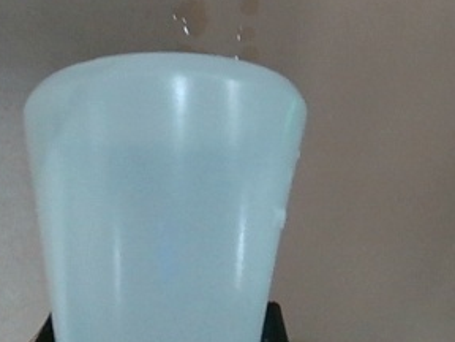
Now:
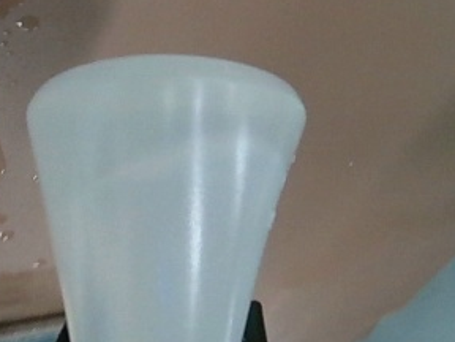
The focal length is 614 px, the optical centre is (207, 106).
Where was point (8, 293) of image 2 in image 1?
out of view
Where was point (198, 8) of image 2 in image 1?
[406, 54]
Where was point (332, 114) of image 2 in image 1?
out of view
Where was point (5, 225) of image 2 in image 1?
hidden
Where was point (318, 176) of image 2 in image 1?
out of view
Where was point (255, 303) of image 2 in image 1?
on the gripper
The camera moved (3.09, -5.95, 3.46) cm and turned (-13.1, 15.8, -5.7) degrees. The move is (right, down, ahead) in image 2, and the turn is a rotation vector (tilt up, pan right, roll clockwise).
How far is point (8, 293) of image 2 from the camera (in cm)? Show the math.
In image 1: out of view, so can't triangulate
Depth ≈ 49.9 cm
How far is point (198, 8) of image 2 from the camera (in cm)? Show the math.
In image 1: (406, 54)
Lens distortion: small
With the camera's turn undone = (406, 54) rotated by (13.1, -15.8, 5.7) degrees = (245, -75)
Parallax in y = -75 - 8 = -83 px
Pixels from centre = -75 - 106 = -181 px
Depth = (focal length * move down - pixels from centre * move ahead) / parallax = (614 * (-5.95) - (-181) * 3.46) / (-83) = (-3653.3 - (-626.26)) / (-83) = -3027.04 / (-83) = 36.5 cm
